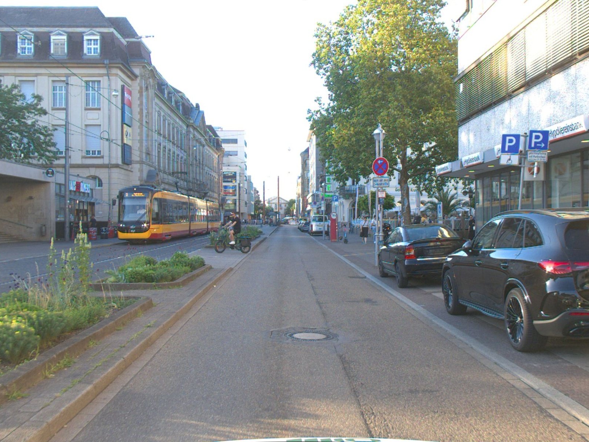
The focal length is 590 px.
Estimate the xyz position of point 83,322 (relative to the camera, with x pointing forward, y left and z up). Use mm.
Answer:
(7400, 2613, -1194)

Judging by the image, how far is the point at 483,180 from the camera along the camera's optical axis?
74.2 ft

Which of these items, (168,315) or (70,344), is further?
(168,315)

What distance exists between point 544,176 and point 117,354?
1415 cm

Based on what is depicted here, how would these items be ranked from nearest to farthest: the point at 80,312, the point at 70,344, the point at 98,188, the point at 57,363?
the point at 57,363, the point at 70,344, the point at 80,312, the point at 98,188

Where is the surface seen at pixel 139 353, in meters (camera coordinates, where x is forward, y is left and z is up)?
(6.71, 1.74, -1.42)

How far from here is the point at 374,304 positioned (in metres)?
11.4

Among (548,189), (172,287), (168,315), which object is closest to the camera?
(168,315)

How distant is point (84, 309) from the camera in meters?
7.82

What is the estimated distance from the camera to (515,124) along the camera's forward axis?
1795 cm

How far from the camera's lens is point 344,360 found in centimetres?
676

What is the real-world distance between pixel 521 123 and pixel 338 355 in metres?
13.0

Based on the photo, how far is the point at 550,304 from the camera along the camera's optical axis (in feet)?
21.0

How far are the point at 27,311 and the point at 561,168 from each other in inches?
589

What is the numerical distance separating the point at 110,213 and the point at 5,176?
27474 mm

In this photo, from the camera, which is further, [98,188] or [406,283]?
[98,188]

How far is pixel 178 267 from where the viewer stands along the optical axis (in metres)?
15.5

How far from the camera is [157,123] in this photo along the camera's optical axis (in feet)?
257

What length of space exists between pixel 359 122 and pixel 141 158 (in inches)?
1470

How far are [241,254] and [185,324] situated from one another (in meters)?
18.1

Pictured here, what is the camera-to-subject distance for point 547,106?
15787 millimetres

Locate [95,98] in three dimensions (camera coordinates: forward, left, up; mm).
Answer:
(62803, 20944, 12290)

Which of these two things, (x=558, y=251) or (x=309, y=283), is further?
(x=309, y=283)
